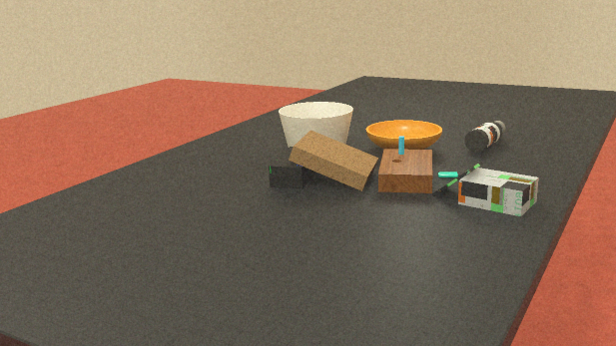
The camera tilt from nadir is 72°.
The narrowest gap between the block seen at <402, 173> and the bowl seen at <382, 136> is 1.1 inches.
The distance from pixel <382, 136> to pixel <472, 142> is 7.0 inches.
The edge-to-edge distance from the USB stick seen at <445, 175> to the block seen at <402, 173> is 0.4 inches.
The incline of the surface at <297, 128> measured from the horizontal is 78°.
